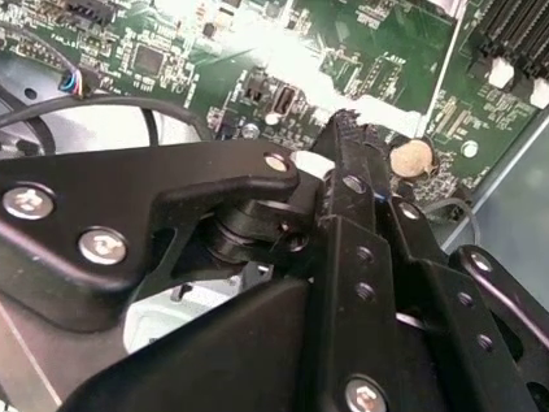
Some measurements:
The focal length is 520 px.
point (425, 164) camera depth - 0.23 metres.
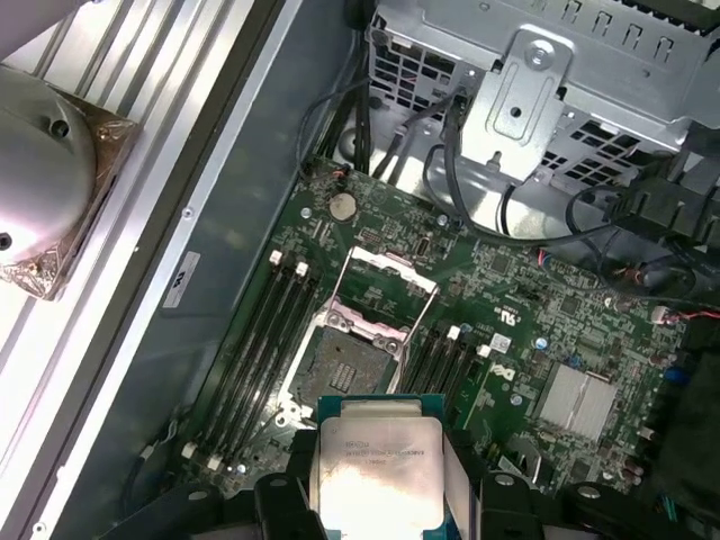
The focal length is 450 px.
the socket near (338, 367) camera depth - 0.32 metres.
